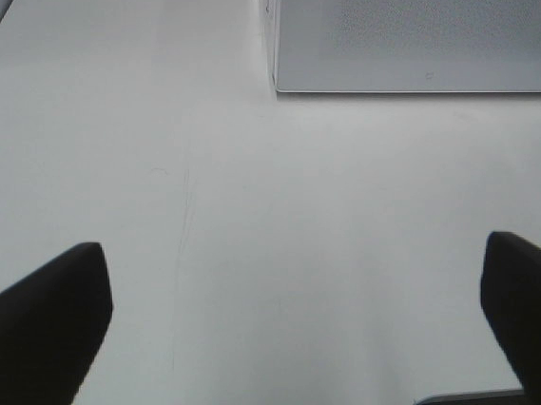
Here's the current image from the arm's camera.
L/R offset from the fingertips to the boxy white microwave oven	Right 70 mm
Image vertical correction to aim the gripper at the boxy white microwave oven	Up
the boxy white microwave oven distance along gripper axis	388 mm
